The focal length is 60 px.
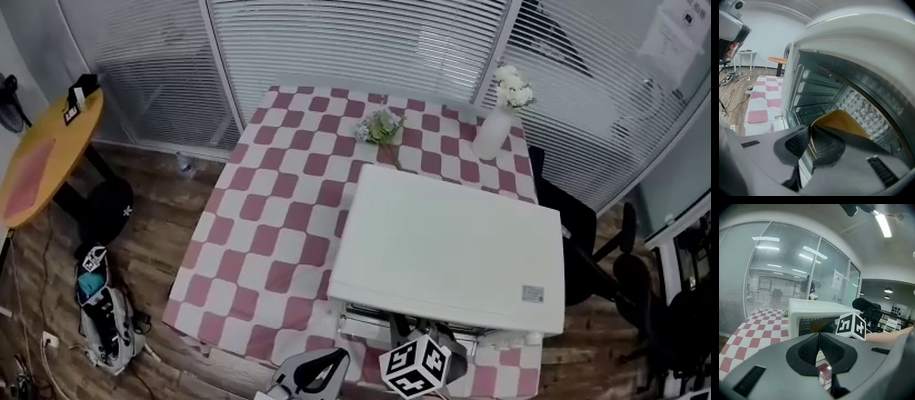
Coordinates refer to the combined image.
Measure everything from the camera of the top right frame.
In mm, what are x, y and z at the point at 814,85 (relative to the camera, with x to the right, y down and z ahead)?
(-8, -33, 157)

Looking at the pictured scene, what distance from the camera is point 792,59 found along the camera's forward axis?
0.092 meters

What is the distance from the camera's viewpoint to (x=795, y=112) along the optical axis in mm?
188

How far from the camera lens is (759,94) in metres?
0.224

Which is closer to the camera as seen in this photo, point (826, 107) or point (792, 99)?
point (792, 99)

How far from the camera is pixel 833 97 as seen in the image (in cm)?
27.3

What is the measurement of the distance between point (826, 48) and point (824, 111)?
285mm

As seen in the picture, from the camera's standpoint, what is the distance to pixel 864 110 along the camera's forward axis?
0.638 feet

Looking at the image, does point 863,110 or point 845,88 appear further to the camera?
point 845,88

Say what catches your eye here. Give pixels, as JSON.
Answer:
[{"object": "mustard-yellow food container", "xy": [843, 122]}]

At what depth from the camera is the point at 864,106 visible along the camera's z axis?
0.638 ft

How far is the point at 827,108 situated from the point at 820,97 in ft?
0.379

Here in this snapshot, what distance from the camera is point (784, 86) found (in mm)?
127

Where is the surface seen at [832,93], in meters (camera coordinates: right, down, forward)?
(0.068, -0.017, 0.244)

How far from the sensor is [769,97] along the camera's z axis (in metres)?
0.250

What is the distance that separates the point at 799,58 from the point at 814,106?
181 mm

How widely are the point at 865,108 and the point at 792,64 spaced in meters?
0.276

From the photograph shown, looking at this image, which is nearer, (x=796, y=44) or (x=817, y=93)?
(x=796, y=44)
